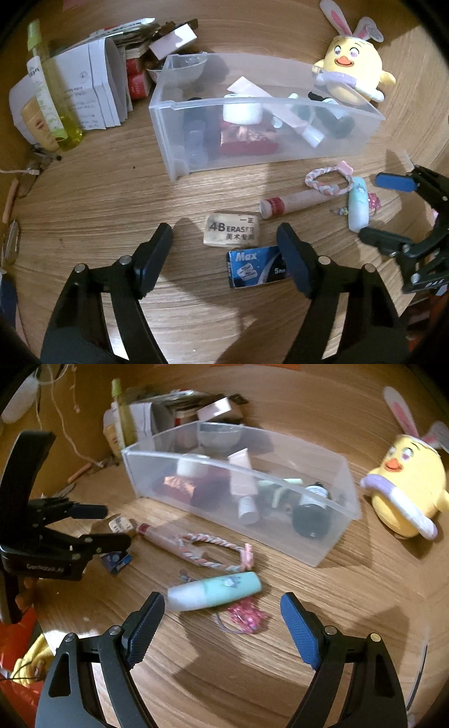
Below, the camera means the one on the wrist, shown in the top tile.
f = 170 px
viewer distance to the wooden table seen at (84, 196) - 5.4 in
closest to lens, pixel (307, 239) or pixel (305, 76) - pixel (307, 239)
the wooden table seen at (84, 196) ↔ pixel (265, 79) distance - 11.8 in
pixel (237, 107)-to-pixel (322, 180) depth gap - 2.2 in
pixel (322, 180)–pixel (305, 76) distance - 8.0 in
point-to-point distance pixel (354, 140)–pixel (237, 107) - 6.4 in
